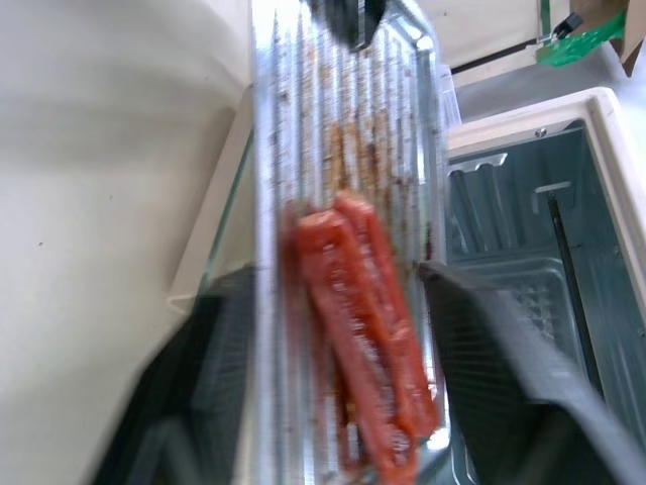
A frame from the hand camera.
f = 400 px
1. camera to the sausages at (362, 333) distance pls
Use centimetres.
10.8 centimetres
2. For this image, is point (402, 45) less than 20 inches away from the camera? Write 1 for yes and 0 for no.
1
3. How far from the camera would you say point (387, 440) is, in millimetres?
107 millimetres
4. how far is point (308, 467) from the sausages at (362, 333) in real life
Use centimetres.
3.9 centimetres
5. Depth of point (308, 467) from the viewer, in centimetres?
10.8 centimetres
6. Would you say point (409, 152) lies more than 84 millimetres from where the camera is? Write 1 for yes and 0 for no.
1
